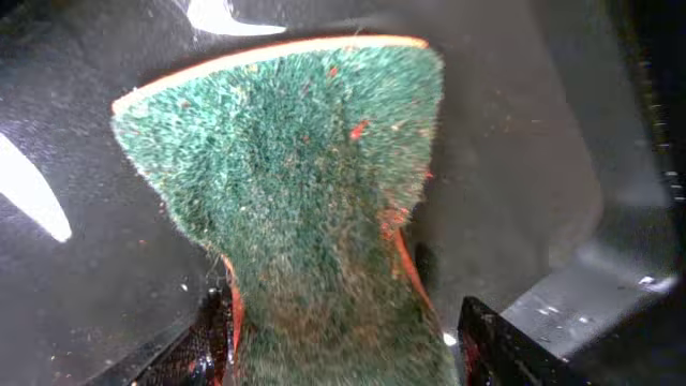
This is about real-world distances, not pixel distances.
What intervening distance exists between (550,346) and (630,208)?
55mm

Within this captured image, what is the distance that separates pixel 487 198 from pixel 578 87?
3.9cm

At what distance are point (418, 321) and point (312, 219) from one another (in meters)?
0.04

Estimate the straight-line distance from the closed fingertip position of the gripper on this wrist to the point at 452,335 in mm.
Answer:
44

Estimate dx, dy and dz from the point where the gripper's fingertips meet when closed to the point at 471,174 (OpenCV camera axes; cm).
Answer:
(3.7, -3.9, 0.2)

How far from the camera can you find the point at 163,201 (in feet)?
0.27

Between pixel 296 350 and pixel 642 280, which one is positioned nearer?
pixel 296 350

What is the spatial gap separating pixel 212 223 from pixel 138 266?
26 millimetres

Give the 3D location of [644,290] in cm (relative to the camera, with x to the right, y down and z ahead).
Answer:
(10.6, 3.4, 12.1)

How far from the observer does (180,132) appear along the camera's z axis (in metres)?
0.08

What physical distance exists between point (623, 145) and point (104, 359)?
163 millimetres

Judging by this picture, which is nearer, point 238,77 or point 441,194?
point 238,77

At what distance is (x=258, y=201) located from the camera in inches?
3.21

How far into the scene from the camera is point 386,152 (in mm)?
86

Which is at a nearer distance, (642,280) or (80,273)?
(80,273)

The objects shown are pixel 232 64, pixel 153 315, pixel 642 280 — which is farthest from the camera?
pixel 642 280

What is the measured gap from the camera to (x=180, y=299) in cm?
9.5

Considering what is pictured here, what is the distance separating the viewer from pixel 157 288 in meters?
0.09

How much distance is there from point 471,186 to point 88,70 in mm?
98

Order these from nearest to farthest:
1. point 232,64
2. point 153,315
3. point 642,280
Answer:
point 232,64, point 153,315, point 642,280

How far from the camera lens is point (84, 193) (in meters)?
0.08

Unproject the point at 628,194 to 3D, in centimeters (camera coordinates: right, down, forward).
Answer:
(9.1, 0.0, 11.0)

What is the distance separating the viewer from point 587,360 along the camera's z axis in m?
0.12

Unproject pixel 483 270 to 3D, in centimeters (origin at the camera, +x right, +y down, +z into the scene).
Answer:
(4.4, 2.4, 11.0)

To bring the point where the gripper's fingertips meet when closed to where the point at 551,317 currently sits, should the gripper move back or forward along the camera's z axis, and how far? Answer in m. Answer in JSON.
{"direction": "forward", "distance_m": 0.025}

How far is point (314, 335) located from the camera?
80 millimetres

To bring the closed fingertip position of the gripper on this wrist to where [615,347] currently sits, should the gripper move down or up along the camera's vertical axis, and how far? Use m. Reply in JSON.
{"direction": "down", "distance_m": 0.019}
